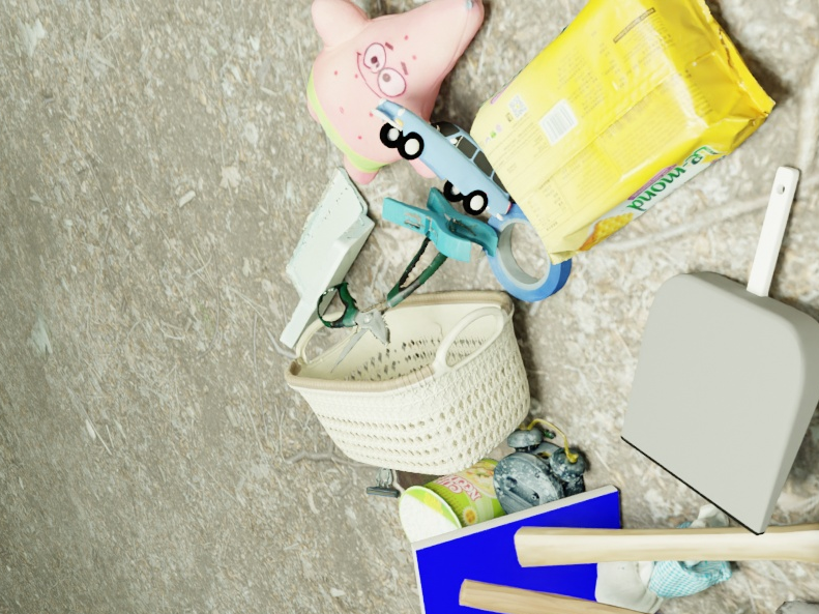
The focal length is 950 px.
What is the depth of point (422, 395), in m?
0.891
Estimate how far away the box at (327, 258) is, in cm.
109.2
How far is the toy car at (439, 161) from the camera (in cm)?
84.0
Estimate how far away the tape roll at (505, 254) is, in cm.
88.8
